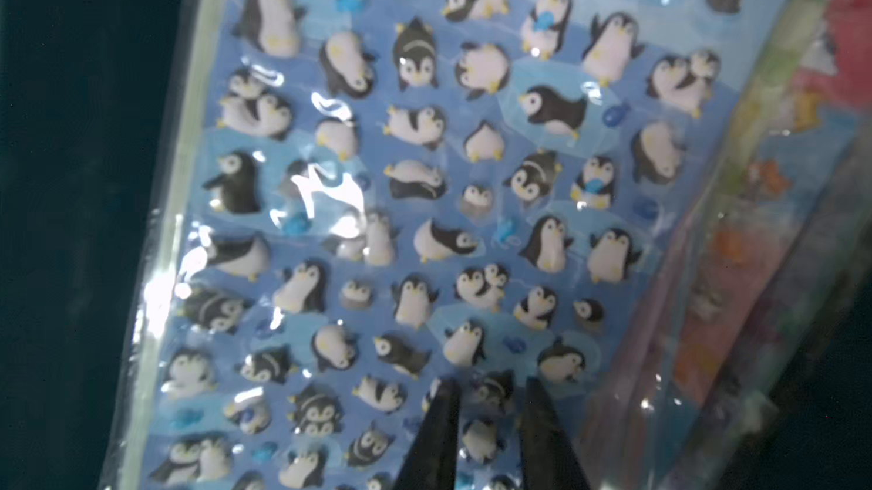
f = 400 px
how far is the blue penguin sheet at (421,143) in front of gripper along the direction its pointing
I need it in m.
~0.018 m

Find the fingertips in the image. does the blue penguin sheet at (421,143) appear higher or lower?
higher

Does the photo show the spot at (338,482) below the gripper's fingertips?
yes

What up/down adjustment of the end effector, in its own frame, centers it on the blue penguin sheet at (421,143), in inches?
2.3 in up

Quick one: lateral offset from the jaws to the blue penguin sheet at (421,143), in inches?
0.6 in to the left

